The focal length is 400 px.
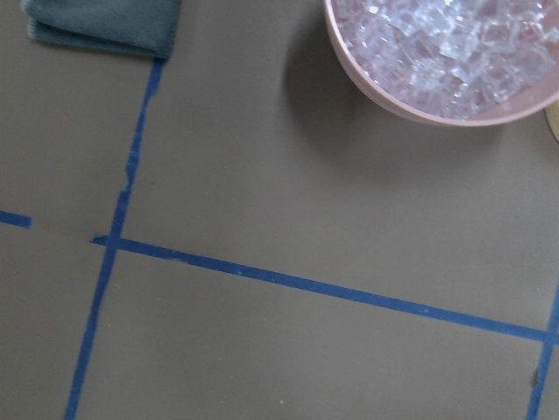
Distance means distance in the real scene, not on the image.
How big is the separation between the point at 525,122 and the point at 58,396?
0.48 meters

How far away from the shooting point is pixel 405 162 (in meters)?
0.36

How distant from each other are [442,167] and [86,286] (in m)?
0.33

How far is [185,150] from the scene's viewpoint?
355 millimetres

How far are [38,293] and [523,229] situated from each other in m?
0.43

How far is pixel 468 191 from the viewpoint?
0.37m

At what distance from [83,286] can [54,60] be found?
19.8 cm

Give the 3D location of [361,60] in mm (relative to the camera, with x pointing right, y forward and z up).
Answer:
(62, 312, 114)

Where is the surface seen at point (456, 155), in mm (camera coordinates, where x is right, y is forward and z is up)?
(159, 365, 48)

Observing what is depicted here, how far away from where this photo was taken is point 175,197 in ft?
1.16

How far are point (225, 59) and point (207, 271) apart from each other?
187mm

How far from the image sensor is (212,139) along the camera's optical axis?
14.01 inches

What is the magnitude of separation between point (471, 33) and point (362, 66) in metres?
0.09

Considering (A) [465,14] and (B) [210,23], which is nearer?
(A) [465,14]

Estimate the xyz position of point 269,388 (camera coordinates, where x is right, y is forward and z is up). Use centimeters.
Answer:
(-1.0, 35.6, -15.8)

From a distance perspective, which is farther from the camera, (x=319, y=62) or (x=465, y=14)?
(x=319, y=62)

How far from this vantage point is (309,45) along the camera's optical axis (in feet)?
1.18

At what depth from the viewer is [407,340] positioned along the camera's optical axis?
362 mm

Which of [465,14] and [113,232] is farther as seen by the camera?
[113,232]

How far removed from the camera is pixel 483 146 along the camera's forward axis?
1.203ft

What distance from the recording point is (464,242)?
1.198ft
